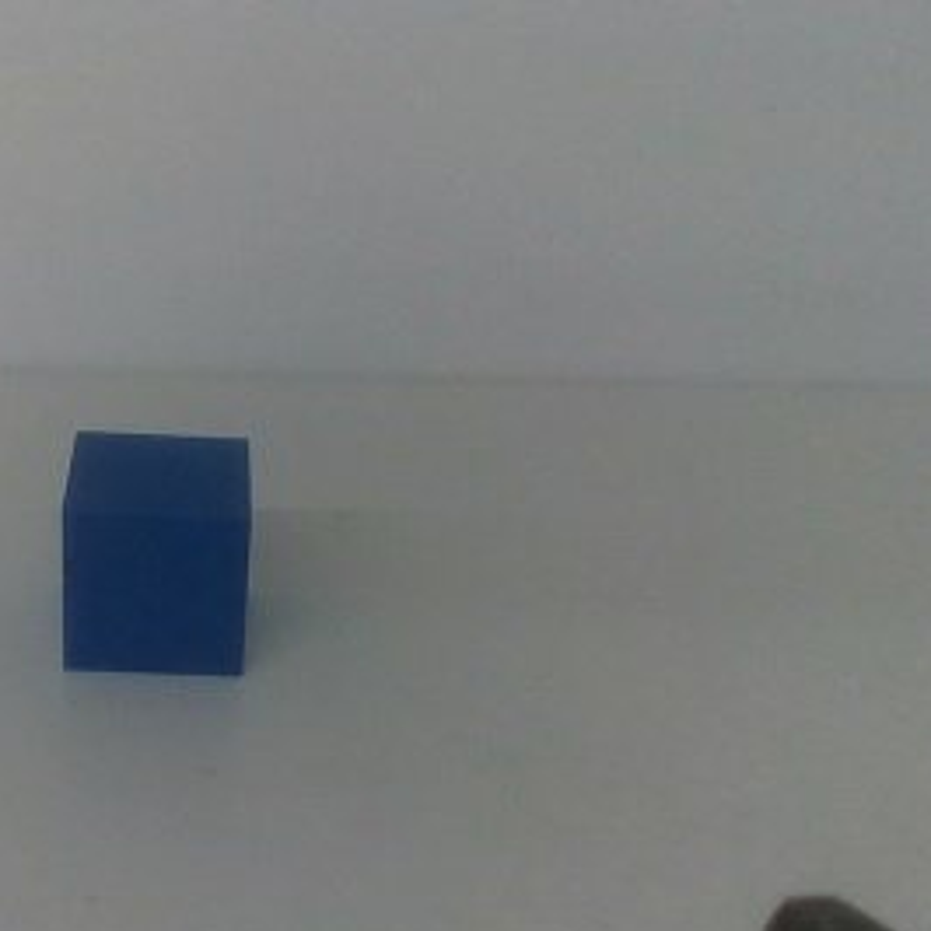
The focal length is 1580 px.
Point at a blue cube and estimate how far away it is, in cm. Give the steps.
Position in the image: (155, 488)
Endpoints: (152, 669), (160, 435)
Size in the image = √((160 − 152)² + (669 − 435)²) = 234 px
Real size ≈ 6.7 cm
Depth = focal length × real size ÷ size in the image = 1580 × 6.7 ÷ 234 = 45.2 cm
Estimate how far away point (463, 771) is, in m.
0.410
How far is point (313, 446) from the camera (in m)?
0.582
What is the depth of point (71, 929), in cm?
35.3
